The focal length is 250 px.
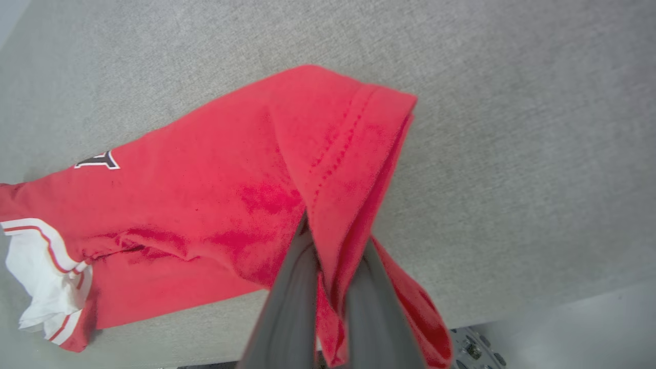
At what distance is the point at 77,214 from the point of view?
0.224m

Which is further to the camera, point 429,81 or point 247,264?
point 247,264

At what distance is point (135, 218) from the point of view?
0.201 metres

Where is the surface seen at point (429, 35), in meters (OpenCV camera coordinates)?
(0.055, -0.078, 0.133)

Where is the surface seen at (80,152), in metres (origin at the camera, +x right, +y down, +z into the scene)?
(-0.235, -0.027, 0.230)

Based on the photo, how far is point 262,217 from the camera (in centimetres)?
17.1

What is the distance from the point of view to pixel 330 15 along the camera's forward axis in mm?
148

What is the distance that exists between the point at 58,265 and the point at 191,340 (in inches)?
5.57

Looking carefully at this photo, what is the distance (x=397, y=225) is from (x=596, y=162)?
0.333 feet

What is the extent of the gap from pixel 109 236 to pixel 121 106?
4.42 inches

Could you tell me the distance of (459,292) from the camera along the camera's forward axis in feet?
0.468

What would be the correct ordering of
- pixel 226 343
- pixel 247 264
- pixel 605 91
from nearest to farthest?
pixel 605 91, pixel 247 264, pixel 226 343

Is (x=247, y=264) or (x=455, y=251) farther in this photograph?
(x=247, y=264)

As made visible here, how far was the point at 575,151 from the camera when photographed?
11.8 centimetres

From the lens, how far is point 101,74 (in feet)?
0.710

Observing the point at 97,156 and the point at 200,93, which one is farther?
the point at 97,156

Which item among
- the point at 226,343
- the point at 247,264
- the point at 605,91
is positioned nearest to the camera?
the point at 605,91

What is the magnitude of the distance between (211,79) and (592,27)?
21.7 centimetres

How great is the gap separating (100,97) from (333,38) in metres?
0.219

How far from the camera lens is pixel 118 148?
205mm

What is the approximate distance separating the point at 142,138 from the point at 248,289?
0.146m

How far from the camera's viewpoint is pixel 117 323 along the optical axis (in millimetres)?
241

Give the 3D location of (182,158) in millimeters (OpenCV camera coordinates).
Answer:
(-107, -17, 183)
